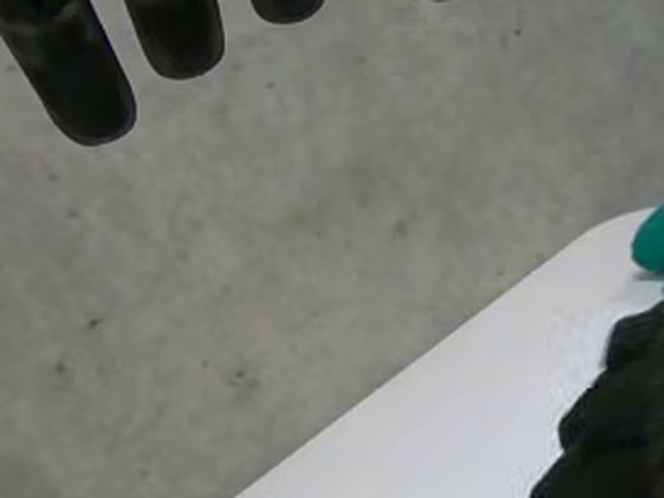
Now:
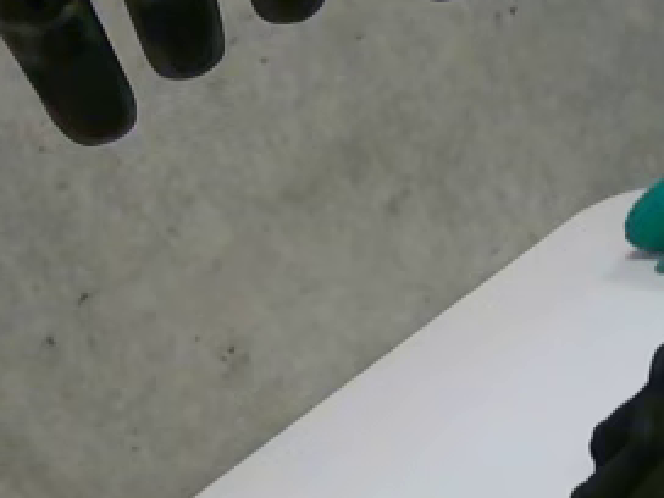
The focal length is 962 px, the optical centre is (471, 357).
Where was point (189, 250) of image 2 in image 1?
[197, 275]
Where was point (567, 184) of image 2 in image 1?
[573, 204]
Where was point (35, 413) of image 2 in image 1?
[45, 440]
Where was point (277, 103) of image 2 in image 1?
[284, 128]
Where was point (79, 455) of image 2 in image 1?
[89, 481]
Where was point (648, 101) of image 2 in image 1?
[652, 120]
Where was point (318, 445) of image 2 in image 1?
[327, 469]
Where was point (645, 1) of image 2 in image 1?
[649, 21]
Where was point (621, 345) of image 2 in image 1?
hidden
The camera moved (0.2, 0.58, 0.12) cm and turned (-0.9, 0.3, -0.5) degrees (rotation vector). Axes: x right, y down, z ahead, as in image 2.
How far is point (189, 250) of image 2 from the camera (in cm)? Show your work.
Same point in image 1: (197, 275)
Lens distortion: small
Without the rotation = (197, 275) rotated by (0.9, -0.3, 0.5) degrees = (192, 257)
Disparity in y = 257 - 250 = 7 px, too small to triangulate
Depth ~ 72.9 cm
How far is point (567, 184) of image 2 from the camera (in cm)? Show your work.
Same point in image 1: (573, 204)
Lens distortion: small
Without the rotation = (573, 204) rotated by (0.9, -0.3, 0.5) degrees = (570, 189)
Disparity in y = 189 - 184 = 5 px, too small to triangulate
Depth ~ 99.0 cm
